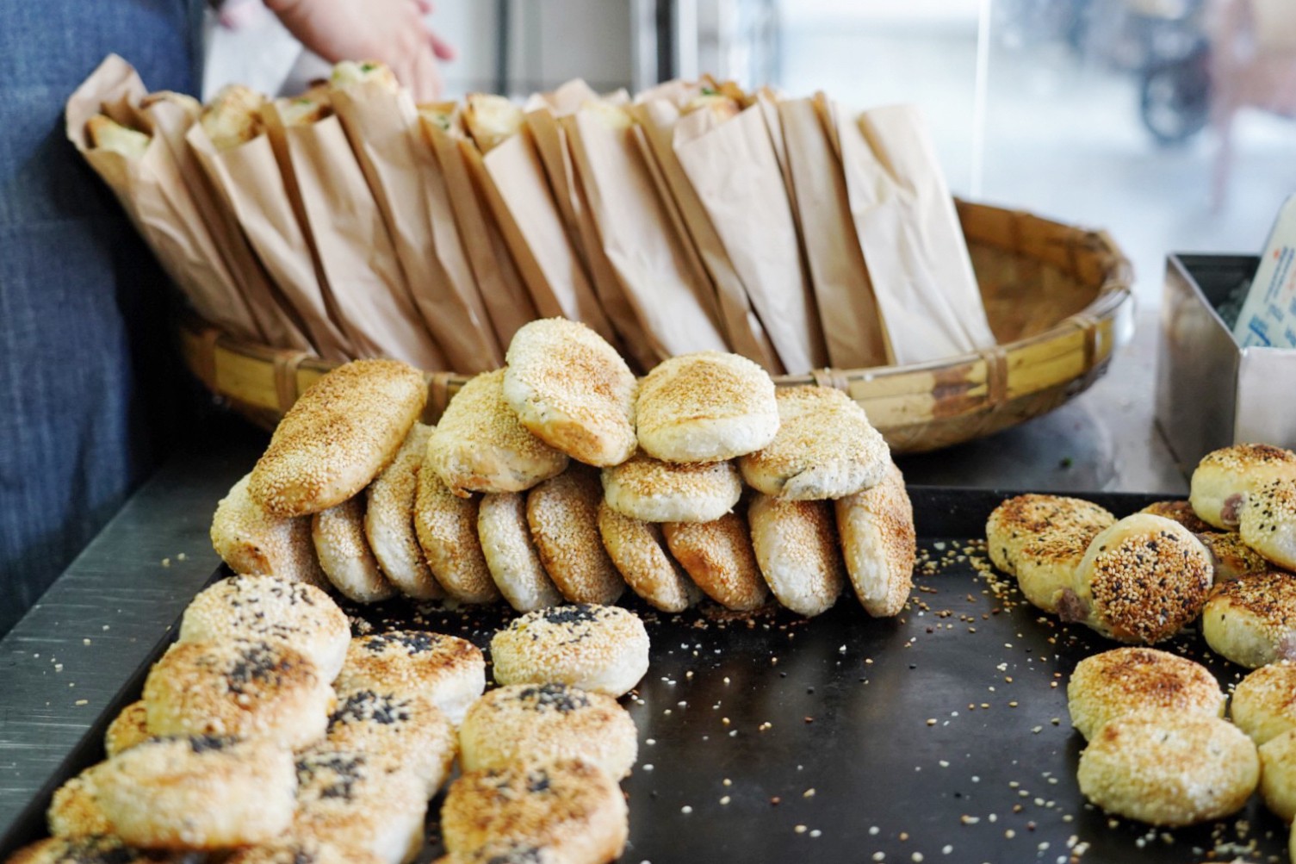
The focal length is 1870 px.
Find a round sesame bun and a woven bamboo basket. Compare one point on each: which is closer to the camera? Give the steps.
Round sesame bun: at (199, 792), depth ≈ 79.7 cm
Woven bamboo basket: at (906, 402), depth ≈ 114.9 cm
Compare the depths: 79.7 < 114.9
Closer to the camera: round sesame bun
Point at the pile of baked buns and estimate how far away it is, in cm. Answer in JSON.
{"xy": [579, 484], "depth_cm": 103.0}
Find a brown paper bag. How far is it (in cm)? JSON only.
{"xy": [413, 220], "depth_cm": 122.1}
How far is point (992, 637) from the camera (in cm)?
100.6
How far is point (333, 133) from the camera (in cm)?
119.4
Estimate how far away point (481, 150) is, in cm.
120.7
